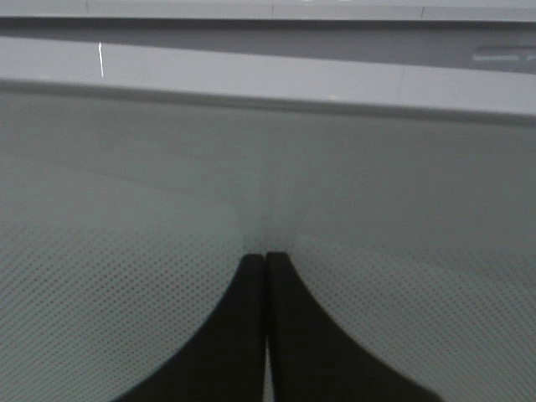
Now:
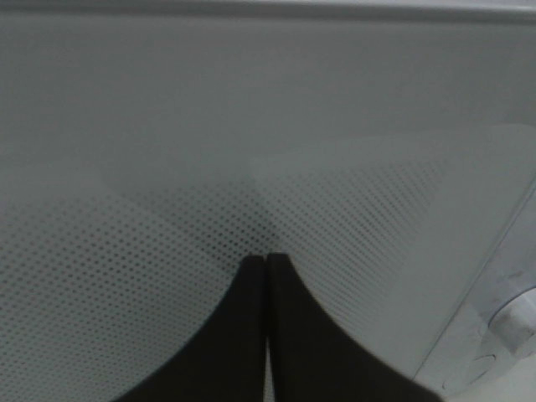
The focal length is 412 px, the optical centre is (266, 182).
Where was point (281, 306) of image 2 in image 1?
on the gripper
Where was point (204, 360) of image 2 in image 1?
on the gripper
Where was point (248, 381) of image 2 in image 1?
on the gripper
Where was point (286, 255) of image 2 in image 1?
on the gripper
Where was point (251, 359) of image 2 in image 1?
on the gripper
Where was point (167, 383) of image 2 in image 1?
on the gripper
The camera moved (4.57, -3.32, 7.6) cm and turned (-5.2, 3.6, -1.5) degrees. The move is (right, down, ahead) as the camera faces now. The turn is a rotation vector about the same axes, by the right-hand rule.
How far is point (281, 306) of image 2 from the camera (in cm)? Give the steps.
In image 1: it moves with the camera, so can't triangulate
Estimated depth ≈ 8.8 cm
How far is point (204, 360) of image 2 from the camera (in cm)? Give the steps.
In image 1: it moves with the camera, so can't triangulate
Estimated depth ≈ 7.0 cm
